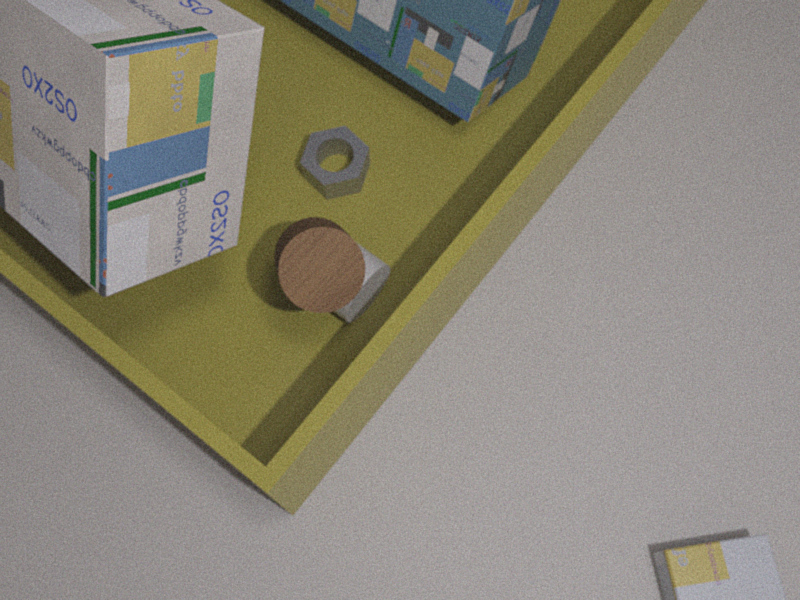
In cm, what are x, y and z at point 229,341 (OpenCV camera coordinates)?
(-8.6, 2.1, 43.4)

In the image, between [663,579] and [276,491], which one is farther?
[663,579]

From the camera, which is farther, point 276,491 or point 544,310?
point 544,310

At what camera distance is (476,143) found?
0.47 metres

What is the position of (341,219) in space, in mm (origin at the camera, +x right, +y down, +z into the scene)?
(-31, -43, 457)

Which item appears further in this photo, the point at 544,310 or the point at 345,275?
the point at 544,310

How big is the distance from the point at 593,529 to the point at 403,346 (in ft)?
0.41

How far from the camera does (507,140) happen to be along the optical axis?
1.551ft

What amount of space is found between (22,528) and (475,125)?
12.14 inches

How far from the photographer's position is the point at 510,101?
481 millimetres

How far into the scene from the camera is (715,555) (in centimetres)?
37.7

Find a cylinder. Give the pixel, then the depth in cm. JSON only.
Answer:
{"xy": [319, 265], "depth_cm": 37.0}

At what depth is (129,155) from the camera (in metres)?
0.29

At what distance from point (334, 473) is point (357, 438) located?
2.0cm

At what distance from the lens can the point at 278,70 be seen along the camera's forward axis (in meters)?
0.49

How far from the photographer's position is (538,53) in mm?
492

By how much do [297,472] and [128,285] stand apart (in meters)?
0.10

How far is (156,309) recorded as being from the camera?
441 mm
